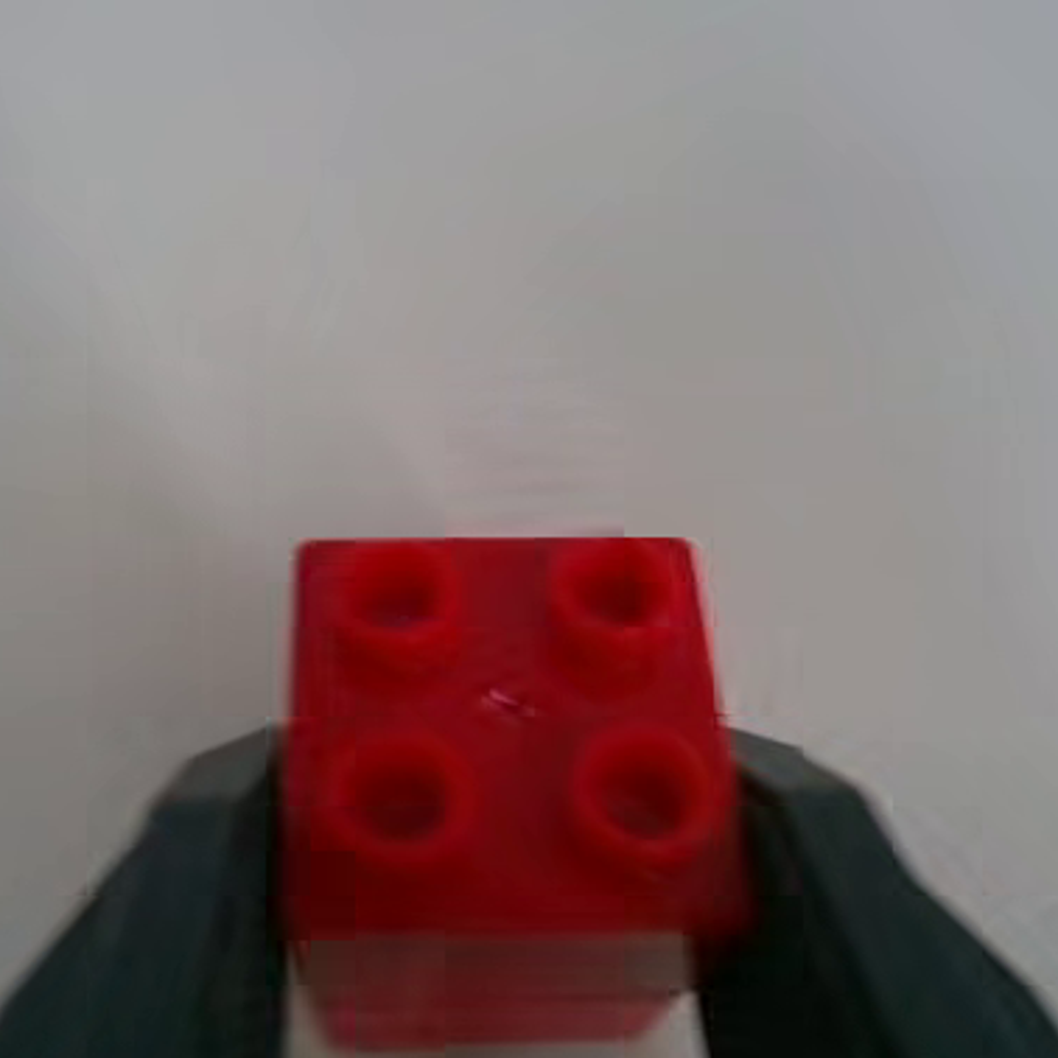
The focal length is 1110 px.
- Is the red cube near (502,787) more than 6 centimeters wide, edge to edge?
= No
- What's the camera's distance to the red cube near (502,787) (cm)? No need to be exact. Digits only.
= 8
